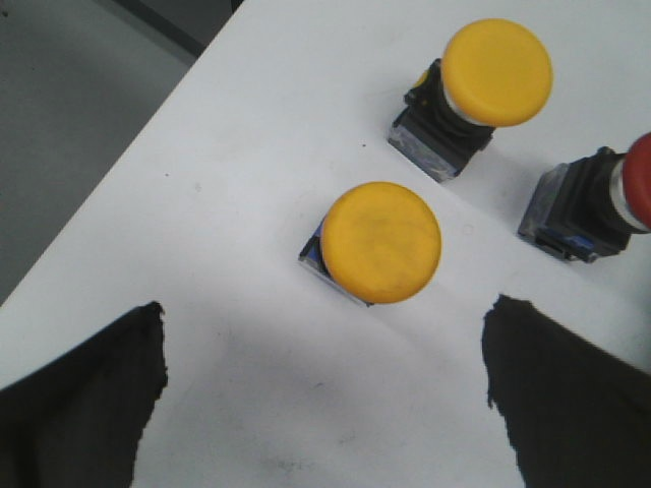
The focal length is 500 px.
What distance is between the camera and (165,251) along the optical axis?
0.220 metres

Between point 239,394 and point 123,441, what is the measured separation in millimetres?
125

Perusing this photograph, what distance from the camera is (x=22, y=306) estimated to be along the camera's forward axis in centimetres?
21.0

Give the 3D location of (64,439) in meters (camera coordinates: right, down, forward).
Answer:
(-0.038, 0.031, 0.072)

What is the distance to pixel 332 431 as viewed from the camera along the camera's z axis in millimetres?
215

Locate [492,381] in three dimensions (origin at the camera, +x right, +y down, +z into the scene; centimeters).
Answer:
(3.8, 3.6, 11.4)

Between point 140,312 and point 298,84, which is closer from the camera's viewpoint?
point 140,312

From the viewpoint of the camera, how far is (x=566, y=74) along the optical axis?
0.256m

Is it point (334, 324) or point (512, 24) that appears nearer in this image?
point (512, 24)

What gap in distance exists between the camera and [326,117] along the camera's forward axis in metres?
0.239

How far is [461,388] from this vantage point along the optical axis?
22.4 cm

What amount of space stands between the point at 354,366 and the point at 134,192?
0.408ft

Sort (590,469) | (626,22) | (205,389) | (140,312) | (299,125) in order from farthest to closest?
(626,22) > (299,125) > (205,389) > (140,312) > (590,469)

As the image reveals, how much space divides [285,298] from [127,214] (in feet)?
0.259

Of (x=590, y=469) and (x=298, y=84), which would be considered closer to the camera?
(x=590, y=469)

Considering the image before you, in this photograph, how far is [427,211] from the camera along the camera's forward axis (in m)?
0.159

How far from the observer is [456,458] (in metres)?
0.219

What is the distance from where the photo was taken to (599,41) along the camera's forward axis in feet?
0.858

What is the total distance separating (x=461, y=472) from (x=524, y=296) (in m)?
0.083

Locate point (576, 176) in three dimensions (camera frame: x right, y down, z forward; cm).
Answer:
(10.5, -1.9, 21.2)

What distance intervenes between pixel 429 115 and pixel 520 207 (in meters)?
0.075

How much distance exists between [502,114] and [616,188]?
0.051m

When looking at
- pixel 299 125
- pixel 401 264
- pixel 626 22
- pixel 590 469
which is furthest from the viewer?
pixel 626 22
